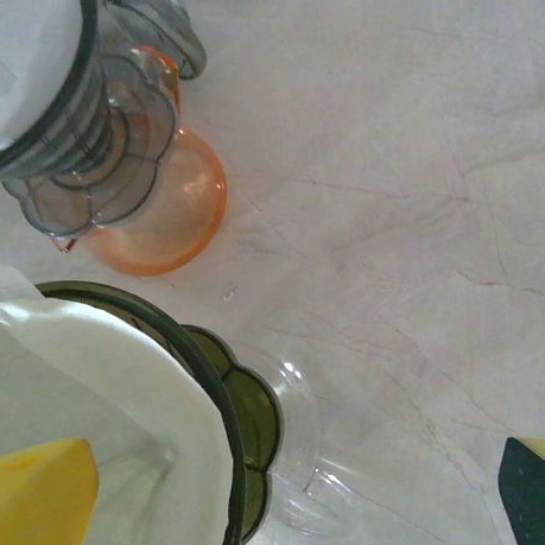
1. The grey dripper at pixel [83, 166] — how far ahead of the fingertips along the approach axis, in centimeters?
14.4 centimeters.
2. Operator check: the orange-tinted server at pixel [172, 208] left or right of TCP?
Left.
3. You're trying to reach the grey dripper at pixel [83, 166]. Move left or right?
Left.
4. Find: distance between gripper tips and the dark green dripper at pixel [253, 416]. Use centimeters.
9.5 centimeters.
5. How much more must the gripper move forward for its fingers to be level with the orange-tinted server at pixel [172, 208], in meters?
0.235 meters.
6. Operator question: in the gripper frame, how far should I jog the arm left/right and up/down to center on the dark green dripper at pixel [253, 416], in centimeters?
1.7 centimeters left and 5.5 centimeters down.
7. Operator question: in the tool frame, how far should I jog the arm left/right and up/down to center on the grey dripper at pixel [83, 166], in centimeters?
9.6 centimeters left and 2.8 centimeters up.
